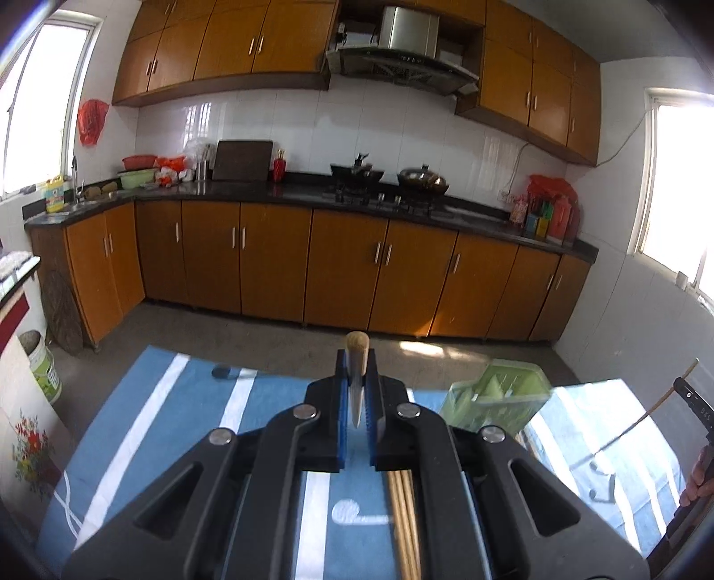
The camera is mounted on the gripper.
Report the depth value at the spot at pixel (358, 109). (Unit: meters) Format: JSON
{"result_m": 1.54}
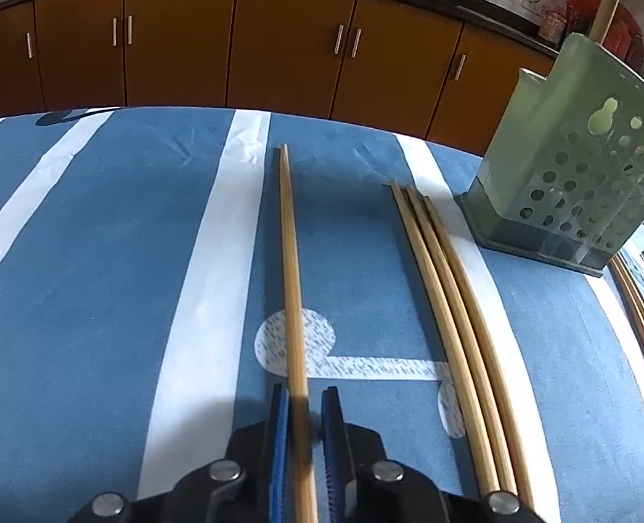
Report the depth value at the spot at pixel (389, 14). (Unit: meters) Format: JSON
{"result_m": 1.05}
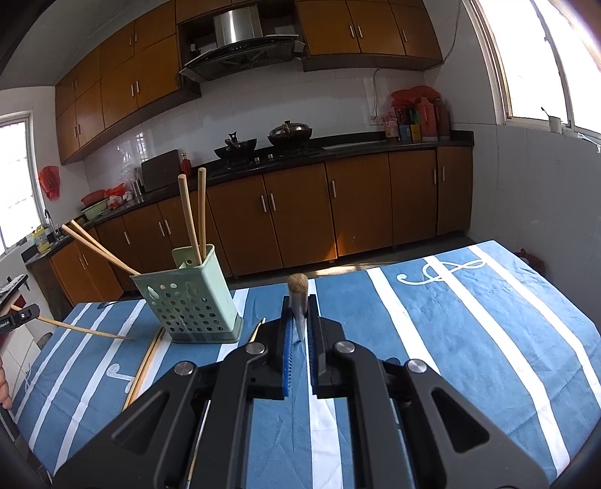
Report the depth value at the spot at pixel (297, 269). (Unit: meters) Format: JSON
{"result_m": 1.66}
